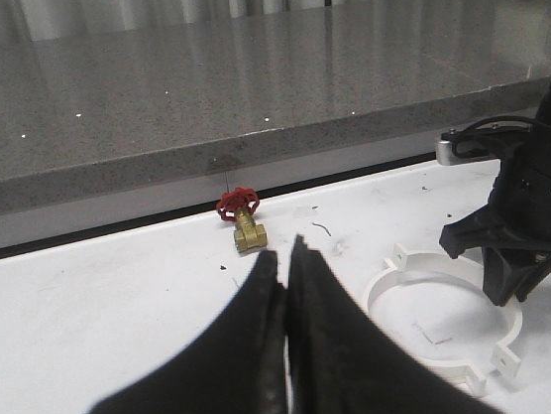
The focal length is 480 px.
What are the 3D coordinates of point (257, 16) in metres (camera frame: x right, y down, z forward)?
(-0.043, -0.443, 1.110)

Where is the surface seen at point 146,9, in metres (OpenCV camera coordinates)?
(-0.286, -0.436, 1.063)

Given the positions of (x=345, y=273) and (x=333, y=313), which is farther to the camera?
(x=345, y=273)

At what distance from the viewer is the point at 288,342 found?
110mm

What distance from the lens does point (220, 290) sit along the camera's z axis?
19.71 inches

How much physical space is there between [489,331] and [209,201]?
0.353 m

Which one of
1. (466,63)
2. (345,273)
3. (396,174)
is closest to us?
(345,273)

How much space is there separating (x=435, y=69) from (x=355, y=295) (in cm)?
41.5

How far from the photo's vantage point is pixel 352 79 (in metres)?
0.713

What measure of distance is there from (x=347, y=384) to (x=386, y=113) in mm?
586

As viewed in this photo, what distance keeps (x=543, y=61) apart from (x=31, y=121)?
74.5 cm

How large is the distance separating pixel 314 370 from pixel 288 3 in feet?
3.890

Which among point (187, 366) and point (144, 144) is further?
point (144, 144)

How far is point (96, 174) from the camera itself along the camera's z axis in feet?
1.817

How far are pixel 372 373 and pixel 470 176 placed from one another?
629mm

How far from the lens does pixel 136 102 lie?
691 mm

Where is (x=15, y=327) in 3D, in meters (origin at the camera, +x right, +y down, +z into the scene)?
(-0.246, 0.113, 0.481)

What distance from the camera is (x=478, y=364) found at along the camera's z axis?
1.320 ft

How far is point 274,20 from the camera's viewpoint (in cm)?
106.1

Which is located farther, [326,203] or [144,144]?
[326,203]

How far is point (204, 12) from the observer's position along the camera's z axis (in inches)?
43.19

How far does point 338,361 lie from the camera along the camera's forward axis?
72 mm

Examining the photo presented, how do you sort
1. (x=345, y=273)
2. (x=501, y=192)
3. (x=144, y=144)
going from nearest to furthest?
(x=501, y=192) → (x=345, y=273) → (x=144, y=144)
